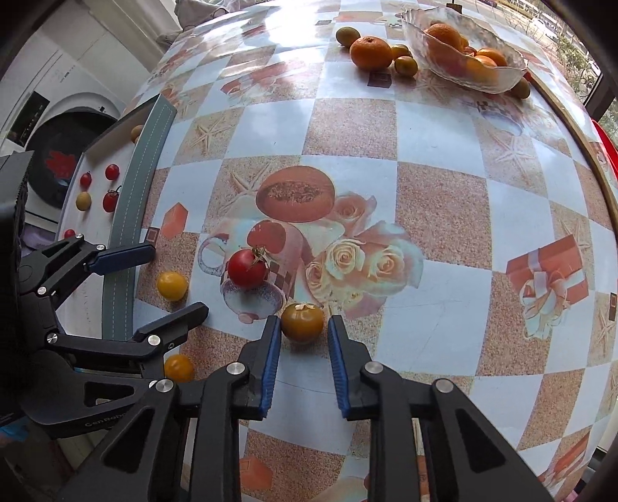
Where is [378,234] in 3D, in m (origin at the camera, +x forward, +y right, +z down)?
(0.132, 0.043, -0.017)

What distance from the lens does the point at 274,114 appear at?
0.17 meters

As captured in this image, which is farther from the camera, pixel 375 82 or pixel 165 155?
pixel 165 155

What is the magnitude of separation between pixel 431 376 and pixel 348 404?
0.07 m

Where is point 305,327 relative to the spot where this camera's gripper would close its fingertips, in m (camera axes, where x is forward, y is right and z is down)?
(-0.014, 0.000, -0.005)

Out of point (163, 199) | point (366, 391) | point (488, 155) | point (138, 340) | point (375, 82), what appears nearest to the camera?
point (366, 391)

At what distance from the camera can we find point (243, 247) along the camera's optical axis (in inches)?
5.95

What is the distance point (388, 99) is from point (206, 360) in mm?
239

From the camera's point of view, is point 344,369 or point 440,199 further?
point 440,199

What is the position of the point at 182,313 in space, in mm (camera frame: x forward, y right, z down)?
(128, -73, 30)

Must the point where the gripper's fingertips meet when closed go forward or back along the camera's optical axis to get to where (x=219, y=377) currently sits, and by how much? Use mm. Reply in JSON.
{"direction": "back", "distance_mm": 57}

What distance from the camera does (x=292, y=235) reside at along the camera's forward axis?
14.5 cm

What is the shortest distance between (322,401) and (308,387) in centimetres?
1.2

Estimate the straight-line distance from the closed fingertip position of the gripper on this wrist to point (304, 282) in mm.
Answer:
27

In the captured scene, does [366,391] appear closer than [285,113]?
Yes

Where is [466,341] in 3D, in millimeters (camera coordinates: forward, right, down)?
(107, 93, 44)

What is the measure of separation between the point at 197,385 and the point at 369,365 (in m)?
0.06

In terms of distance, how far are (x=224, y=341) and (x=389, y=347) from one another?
4.02 inches

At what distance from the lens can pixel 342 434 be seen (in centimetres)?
11.3

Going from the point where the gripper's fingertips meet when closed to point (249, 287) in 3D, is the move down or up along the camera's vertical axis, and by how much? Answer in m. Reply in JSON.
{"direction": "up", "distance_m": 0.023}

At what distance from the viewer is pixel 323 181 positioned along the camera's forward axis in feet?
0.48

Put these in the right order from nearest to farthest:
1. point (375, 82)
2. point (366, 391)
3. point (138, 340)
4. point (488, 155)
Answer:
1. point (366, 391)
2. point (138, 340)
3. point (488, 155)
4. point (375, 82)

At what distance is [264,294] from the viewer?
5.60 inches

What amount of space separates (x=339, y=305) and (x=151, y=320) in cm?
15.0

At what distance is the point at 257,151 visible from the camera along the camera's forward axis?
6.49 inches

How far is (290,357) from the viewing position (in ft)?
0.43

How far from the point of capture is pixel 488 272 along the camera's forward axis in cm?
11.0
